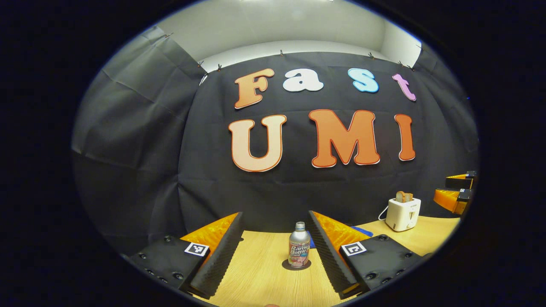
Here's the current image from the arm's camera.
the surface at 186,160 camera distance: 63 cm
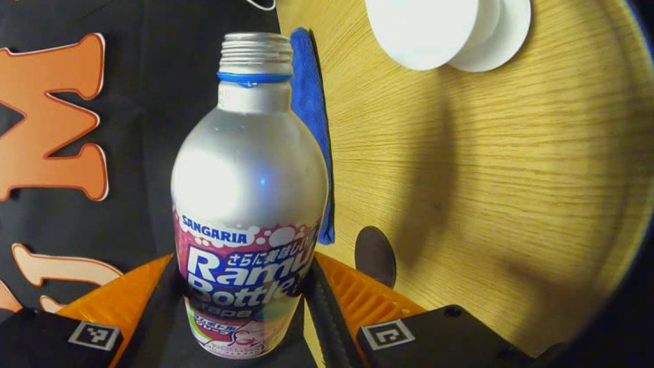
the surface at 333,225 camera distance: 41 cm
